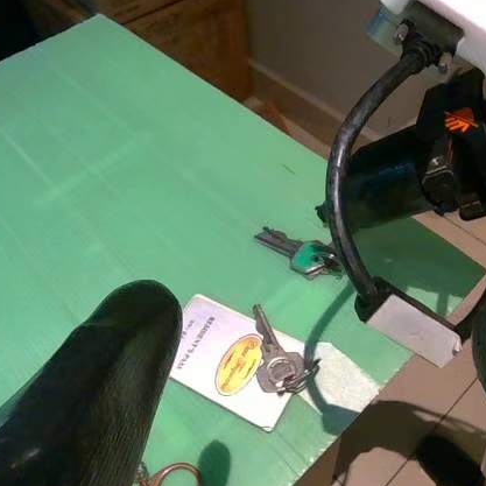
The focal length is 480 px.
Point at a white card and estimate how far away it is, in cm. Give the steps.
Pixel: (219, 354)
Edges: (211, 400), (254, 323)
Apparent span = sqrt((254 - 211)^2 + (400 - 323)^2) = 88 px
Real span: about 4.8 cm
Distance = focal length * real span / apparent span = 480 * 4.8 / 88 = 26.2 cm
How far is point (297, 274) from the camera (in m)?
0.293
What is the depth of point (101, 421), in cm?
6.5
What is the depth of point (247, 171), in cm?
34.4
